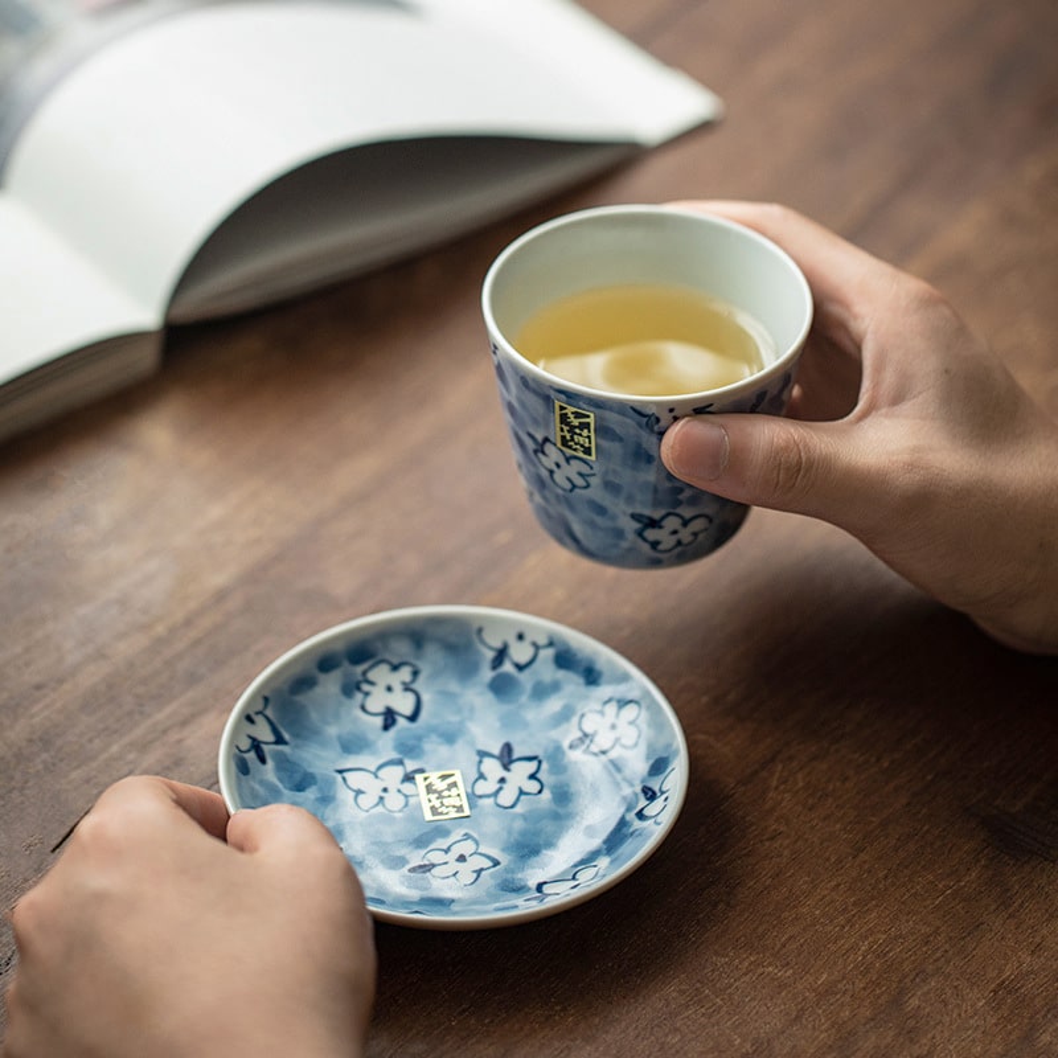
Estimate the blue and white teacup at (x=624, y=430)'s real width, not how big it looks in the image.
I'd put it at 2.8 inches.
From the image, estimate how long the green tea in cup at (x=644, y=340) really is.
Roughly 2.5 inches.
Need to know how long the ceramic saucer at (x=466, y=761) is before moving on.
About 4.3 inches, I think.
Report the longest visible dimension of the cup rim at (x=648, y=397).
Looks like 3.0 inches.
